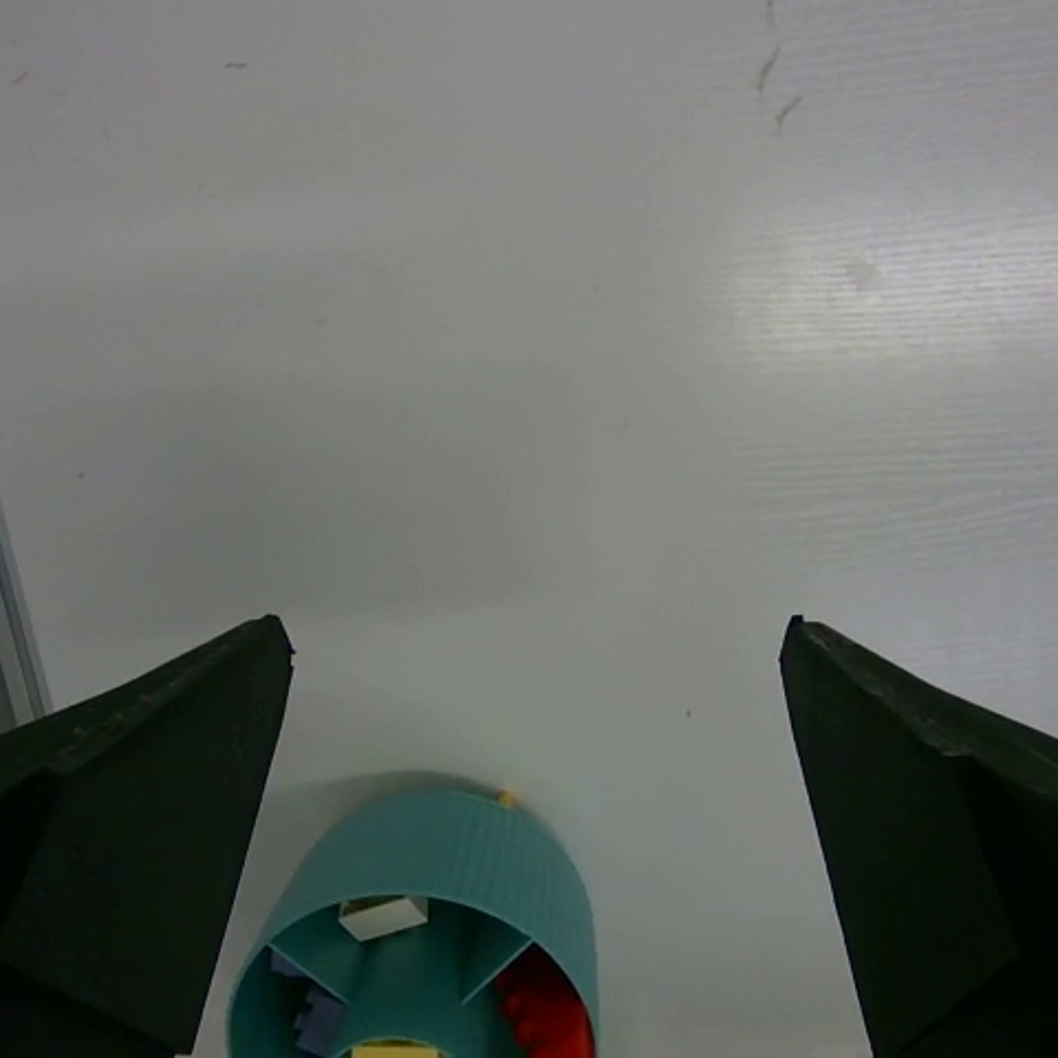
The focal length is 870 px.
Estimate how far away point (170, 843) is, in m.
0.106
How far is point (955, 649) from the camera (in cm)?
39.0
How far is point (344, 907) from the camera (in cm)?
35.4
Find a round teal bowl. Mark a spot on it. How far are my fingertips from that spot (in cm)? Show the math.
Where the fingertips would meet: pixel (531, 638), depth ≈ 14.9 cm
Round teal bowl: pixel (505, 891), depth ≈ 33.5 cm
Ahead = object depth − fingertip depth = 33.5 − 14.9 = 18.6 cm
Right of the fingertips ≈ -1.8 cm
Down from the fingertips ≈ 12.2 cm
Total distance = √(ahead² + right² + down²) = √(18.6² + (-1.8)² + 12.2²) = 22.3 cm
